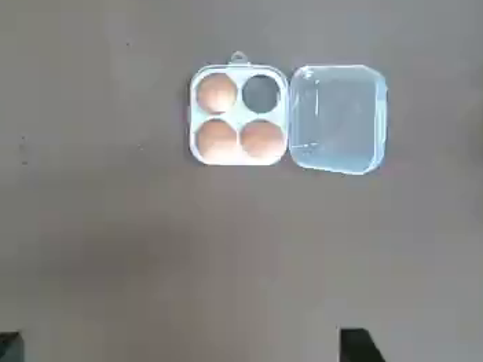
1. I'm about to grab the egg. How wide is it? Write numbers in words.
four centimetres
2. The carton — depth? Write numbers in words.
fifty-six centimetres
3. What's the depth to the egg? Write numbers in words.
fifty-five centimetres
